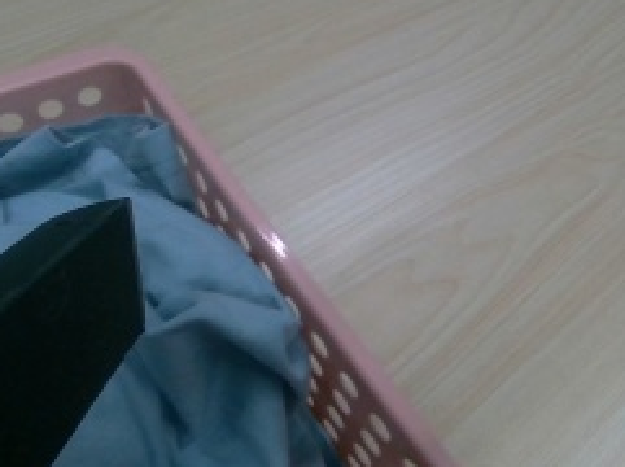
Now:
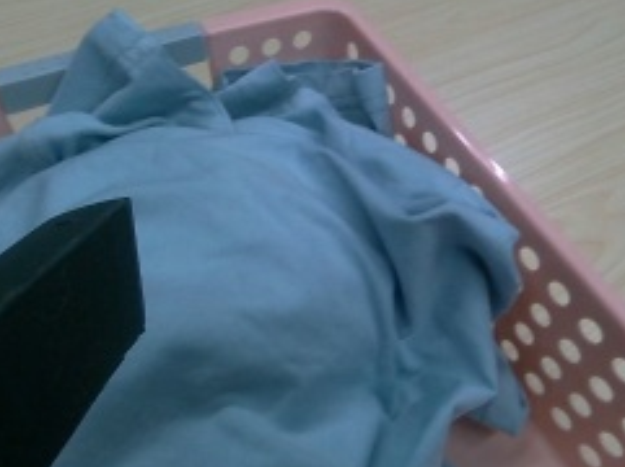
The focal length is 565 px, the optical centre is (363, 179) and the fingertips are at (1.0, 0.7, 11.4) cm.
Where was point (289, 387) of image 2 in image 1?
out of view
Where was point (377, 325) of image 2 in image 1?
[144, 443]
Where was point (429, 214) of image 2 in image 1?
[176, 320]
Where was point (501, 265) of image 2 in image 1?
[275, 364]
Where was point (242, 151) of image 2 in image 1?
out of view
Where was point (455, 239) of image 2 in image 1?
[219, 341]
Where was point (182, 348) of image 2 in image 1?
out of view
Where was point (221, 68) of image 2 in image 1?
out of view
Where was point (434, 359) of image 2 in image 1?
[230, 463]
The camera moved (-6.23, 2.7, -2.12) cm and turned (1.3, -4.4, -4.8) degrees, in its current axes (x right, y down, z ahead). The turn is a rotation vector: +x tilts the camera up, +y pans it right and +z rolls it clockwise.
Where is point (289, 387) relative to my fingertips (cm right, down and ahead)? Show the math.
Match in image 1: out of view, so can't triangulate
Depth ≈ 16.5 cm
Right of the camera = (x - centre x) * depth / focal length = (289 - 363) * 16.5 / 565 = -2.2 cm
Down from the camera = (y - centre y) * depth / focal length = (387 - 179) * 16.5 / 565 = 6.1 cm
Offset = (right, down, depth) - fingertips = (-2.2, 6.1, 16.5) - (1.0, 0.7, 11.4) = (-3.2, 5.4, 5.1) cm
Between the fingers? no
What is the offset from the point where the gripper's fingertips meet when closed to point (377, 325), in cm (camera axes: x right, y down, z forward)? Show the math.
Match in image 1: (144, 443)
Lens distortion: small
With the camera's turn undone = (144, 443) rotated by (-1.3, 4.4, 4.8) degrees = (169, 434)
Parallax in x = 169 - 377 = -208 px
Pixels from centre = 169 - 363 = -194 px
Depth = (focal length * move right - pixels from centre * move ahead) / parallax = (565 * (-6.23) - (-194) * (-2.12)) / (-208) = (-3519.95 - 411.28) / (-208) = -3931.23 / (-208) = 18.9 cm
Right of the camera = (x - centre x) * depth / focal length = (377 - 363) * 18.9 / 565 = 0.5 cm
Down from the camera = (y - centre y) * depth / focal length = (325 - 179) * 18.9 / 565 = 4.9 cm
Offset = (right, down, depth) - fingertips = (0.5, 4.9, 18.9) - (1.0, 0.7, 11.4) = (-0.5, 4.2, 7.5) cm
Between the fingers? no
